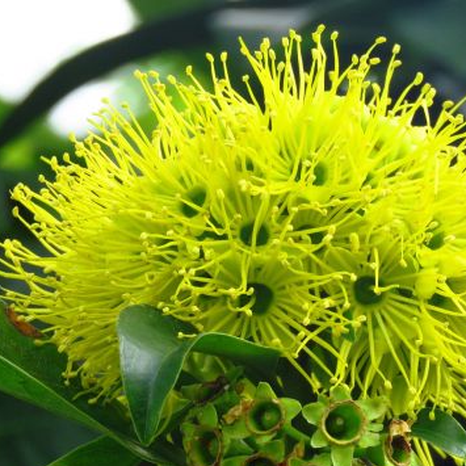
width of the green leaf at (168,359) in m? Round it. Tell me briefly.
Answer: It's about 0.02 m across.
